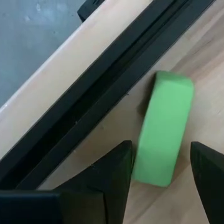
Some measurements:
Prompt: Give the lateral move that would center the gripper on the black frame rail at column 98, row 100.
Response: Left by 3.2 centimetres.

